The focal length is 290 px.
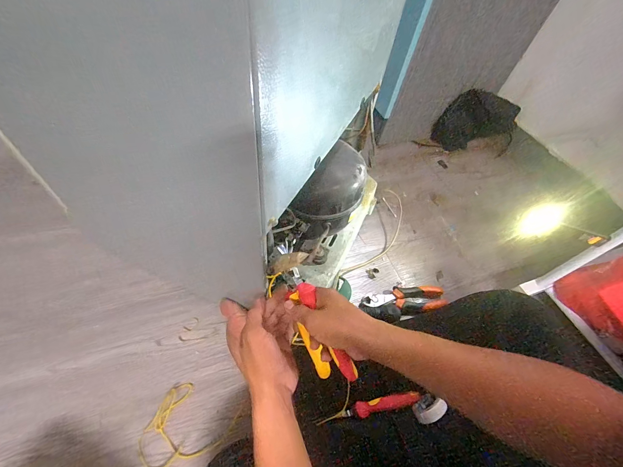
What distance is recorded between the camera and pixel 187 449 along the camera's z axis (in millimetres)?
445

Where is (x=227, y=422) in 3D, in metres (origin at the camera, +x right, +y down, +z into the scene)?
(-0.139, 0.313, 0.474)

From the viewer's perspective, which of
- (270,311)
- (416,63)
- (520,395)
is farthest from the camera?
(416,63)

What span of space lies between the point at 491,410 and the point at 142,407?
532mm

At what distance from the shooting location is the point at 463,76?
32.87 inches

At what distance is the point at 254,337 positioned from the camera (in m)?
0.35

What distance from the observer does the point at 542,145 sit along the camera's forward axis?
91.7cm

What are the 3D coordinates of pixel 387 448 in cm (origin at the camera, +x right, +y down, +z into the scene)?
(11.2, 31.7, 42.2)

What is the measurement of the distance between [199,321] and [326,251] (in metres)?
0.28

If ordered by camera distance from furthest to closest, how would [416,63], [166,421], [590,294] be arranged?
[416,63], [590,294], [166,421]

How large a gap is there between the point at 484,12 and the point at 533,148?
460 mm

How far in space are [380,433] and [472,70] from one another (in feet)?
3.12

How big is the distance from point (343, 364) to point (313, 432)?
0.17 m

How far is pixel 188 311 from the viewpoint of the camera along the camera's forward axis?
0.57 metres

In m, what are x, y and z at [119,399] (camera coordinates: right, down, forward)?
(-0.336, 0.289, 0.500)

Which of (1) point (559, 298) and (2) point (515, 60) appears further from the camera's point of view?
(2) point (515, 60)

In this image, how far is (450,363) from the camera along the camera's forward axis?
1.023 feet

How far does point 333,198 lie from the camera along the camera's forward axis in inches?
19.03

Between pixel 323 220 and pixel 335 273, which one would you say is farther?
pixel 335 273

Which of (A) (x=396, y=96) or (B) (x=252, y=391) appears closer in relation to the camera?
(B) (x=252, y=391)

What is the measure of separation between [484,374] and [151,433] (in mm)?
481

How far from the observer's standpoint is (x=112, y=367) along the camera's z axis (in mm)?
517

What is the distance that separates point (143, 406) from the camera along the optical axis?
49.7 cm
